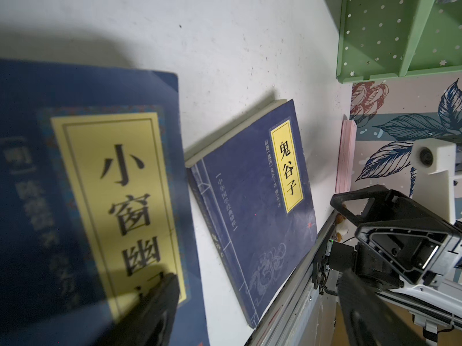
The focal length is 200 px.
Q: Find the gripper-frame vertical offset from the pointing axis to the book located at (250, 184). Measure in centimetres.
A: 0.3 up
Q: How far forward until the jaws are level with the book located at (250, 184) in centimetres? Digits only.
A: 8.0
